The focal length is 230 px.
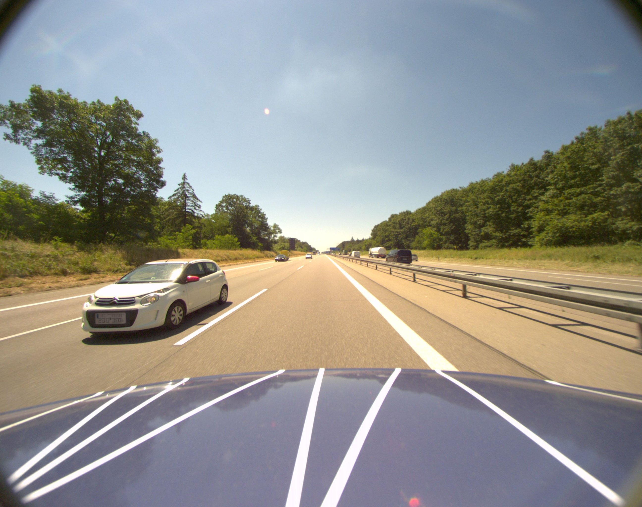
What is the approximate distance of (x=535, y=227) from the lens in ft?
130

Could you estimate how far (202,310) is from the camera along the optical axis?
5812 millimetres

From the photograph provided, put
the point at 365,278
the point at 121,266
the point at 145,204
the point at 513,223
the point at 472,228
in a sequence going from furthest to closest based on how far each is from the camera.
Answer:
the point at 472,228, the point at 513,223, the point at 145,204, the point at 121,266, the point at 365,278

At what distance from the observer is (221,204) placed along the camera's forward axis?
215ft

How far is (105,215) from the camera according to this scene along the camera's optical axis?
25487mm

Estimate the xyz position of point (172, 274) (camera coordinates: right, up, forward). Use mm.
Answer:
(-4192, -512, 6318)

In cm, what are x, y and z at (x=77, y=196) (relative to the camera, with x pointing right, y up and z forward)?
(-2541, 612, 2338)

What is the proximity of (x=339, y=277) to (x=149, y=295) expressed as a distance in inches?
430

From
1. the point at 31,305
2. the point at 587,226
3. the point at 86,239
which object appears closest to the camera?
the point at 31,305

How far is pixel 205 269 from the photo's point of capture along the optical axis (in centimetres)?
632

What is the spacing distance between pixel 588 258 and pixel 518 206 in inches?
1010

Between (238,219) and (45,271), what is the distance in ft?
174

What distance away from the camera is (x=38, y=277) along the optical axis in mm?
12564

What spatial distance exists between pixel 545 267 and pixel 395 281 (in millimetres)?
22977

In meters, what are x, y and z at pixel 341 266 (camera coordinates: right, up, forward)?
(2.08, -1.17, 24.96)

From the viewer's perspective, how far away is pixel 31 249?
13.7m

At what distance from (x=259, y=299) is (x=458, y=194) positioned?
72114 millimetres

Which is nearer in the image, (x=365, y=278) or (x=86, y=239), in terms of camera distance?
(x=365, y=278)

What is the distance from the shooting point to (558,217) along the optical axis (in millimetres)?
32823

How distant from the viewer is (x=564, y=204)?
1318 inches

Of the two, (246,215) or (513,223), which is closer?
(513,223)

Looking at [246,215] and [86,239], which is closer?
[86,239]

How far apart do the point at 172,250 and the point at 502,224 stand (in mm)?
58665
